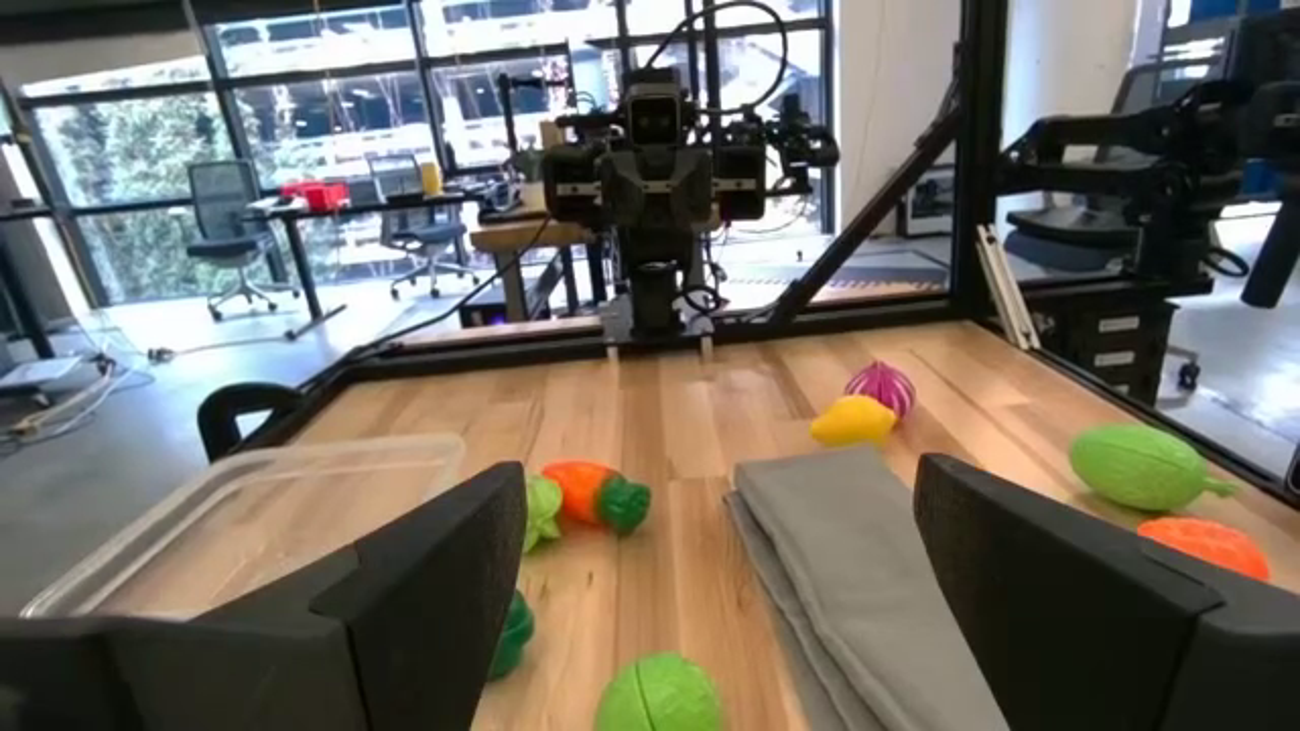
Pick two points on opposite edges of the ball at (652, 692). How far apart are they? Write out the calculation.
True size ≈ 4.4 cm
Edge pixels: (606, 692), (716, 692)
Size in pixels = 716 − 606 = 110 px
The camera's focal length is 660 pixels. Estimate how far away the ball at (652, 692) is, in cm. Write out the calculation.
Depth = focal length × true size ÷ size in pixels = 660 × 4.4 ÷ 110 = 26.4 cm
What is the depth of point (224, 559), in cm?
44.1
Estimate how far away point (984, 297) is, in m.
0.742
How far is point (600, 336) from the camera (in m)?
0.802
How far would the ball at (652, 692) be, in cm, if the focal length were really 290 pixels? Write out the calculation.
Depth = focal length × true size ÷ size in pixels = 290 × 4.4 ÷ 110 = 11.6 cm
